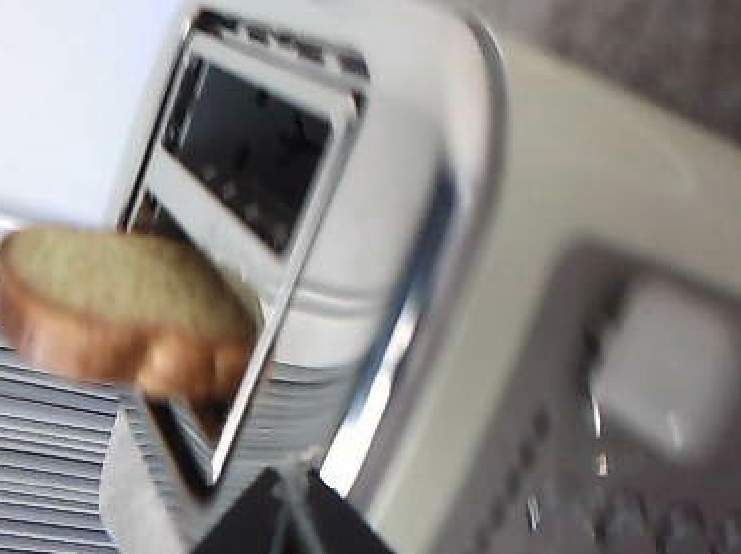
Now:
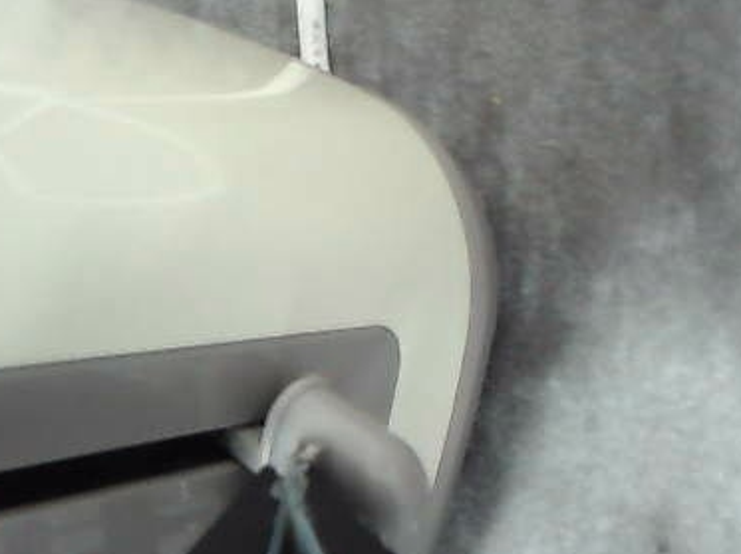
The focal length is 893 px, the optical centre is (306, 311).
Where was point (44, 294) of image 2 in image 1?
[719, 238]
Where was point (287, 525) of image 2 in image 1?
on the gripper
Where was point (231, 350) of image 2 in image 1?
out of view
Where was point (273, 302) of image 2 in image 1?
out of view
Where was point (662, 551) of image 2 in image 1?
out of view
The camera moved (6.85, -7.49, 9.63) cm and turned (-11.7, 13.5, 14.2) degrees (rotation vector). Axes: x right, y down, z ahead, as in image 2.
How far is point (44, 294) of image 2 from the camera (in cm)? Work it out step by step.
In image 1: (719, 238)
Lens distortion: small
Corrected for the turn = (719, 238) rotated by (11.7, -13.5, -14.2) degrees = (448, -11)
Shift in x = 448 - 44 = 404 px
Pixels from centre = 448 - 306 = 142 px
Depth = (focal length * move right - pixels from centre * move ahead) / shift = (893 * 6.85 - 142 * 9.63) / 404 = (6117.05 - 1367.46) / 404 = 4749.59 / 404 = 11.8 cm
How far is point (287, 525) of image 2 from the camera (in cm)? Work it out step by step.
In image 1: it moves with the camera, so can't triangulate
Estimated depth: about 11.0 cm
